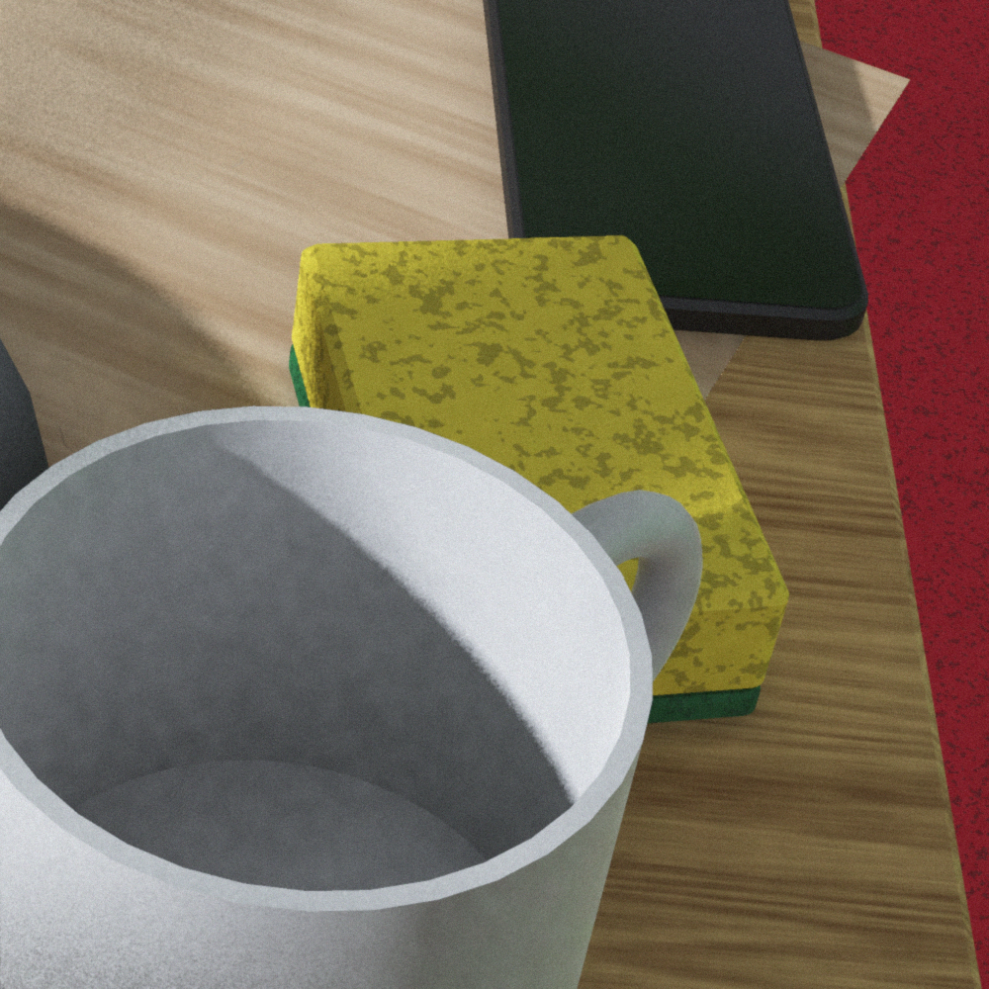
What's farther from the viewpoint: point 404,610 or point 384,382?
point 384,382
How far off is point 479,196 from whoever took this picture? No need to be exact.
549 mm
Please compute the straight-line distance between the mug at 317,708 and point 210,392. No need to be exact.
99 mm
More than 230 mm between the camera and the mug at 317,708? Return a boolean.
true
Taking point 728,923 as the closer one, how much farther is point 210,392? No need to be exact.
78 mm
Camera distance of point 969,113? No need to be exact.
2014 mm
